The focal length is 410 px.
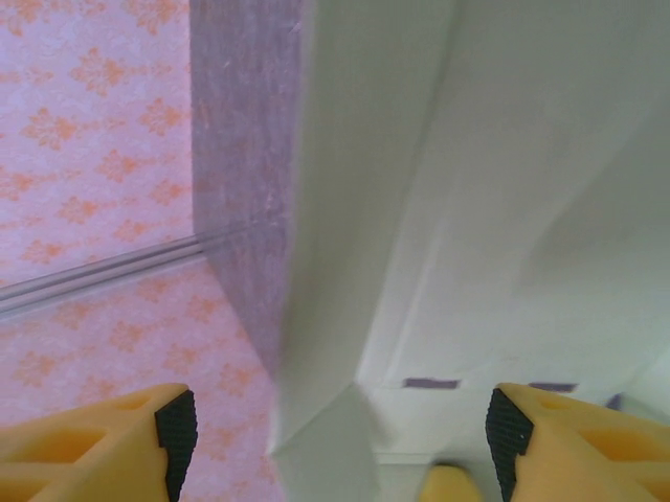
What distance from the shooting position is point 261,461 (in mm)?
588

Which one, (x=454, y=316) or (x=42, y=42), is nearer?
(x=454, y=316)

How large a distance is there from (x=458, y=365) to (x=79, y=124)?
1.741 ft

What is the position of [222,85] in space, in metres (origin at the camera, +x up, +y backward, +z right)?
(0.170, -0.426, -0.122)

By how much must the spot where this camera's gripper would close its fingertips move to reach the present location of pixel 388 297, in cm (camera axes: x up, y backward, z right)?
(2.1, -2.5, 1.4)

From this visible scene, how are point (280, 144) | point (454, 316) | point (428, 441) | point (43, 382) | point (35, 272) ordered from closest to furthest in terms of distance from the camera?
1. point (454, 316)
2. point (428, 441)
3. point (280, 144)
4. point (43, 382)
5. point (35, 272)

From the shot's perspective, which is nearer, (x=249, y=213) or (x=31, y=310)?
(x=249, y=213)

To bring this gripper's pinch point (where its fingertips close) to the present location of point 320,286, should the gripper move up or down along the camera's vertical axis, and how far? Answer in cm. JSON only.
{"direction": "up", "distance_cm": 2.7}

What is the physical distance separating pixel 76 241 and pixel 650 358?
707 mm

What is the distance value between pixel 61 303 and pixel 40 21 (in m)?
0.44

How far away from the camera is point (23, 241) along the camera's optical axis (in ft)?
1.88

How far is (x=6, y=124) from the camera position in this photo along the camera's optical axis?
446 mm

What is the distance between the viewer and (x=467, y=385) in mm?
143

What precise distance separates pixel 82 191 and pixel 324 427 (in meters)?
0.58

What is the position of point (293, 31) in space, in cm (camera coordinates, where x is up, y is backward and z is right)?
(15.4, -29.0, -3.3)

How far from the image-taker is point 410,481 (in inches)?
6.44

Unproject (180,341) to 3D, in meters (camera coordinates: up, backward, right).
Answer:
(-0.154, -0.667, -0.260)

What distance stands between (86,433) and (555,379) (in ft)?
0.47

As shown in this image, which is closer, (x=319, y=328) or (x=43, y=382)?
(x=319, y=328)

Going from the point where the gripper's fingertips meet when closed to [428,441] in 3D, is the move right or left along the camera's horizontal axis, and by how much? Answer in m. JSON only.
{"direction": "right", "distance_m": 0.034}

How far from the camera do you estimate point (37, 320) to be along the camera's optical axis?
0.63 meters

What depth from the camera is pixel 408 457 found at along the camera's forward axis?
0.532 feet

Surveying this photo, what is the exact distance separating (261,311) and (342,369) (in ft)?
1.41

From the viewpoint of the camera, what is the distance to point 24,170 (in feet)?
1.63

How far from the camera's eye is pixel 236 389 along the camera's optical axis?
642mm

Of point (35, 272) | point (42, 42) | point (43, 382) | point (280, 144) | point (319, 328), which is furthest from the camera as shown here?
point (35, 272)

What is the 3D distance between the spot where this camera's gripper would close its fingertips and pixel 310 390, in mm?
18
